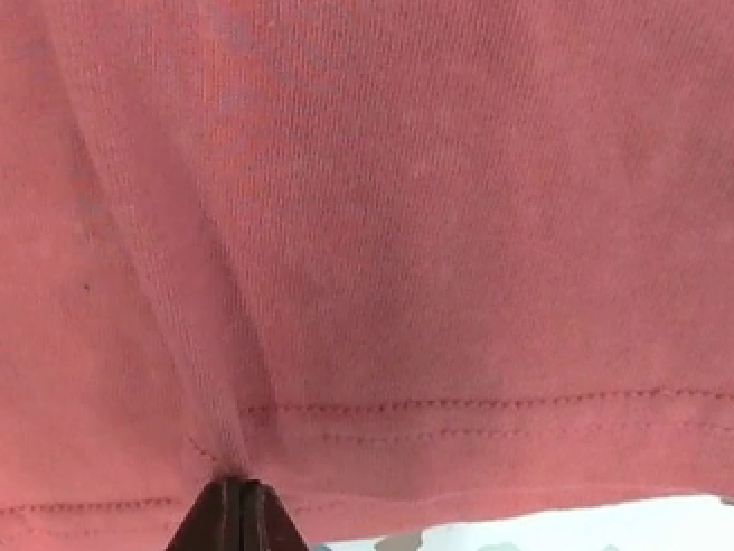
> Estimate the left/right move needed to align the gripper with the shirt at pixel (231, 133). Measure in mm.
1 left
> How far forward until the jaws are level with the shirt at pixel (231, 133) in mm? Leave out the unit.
27
